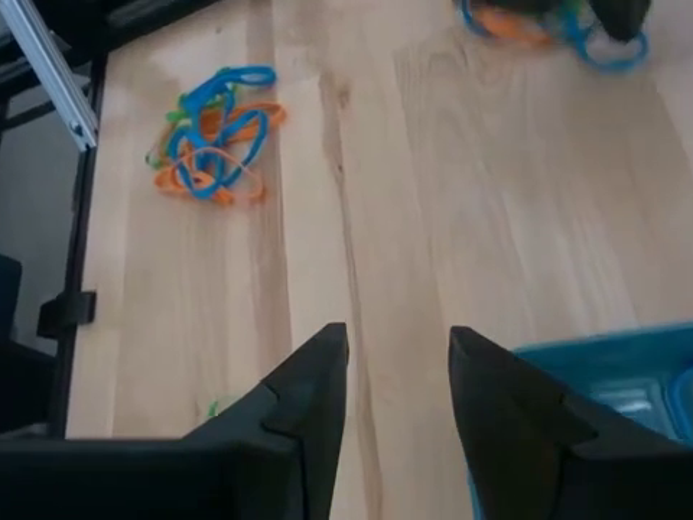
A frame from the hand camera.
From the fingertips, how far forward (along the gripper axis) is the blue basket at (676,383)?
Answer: 7.8 cm
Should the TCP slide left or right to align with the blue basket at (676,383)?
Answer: right
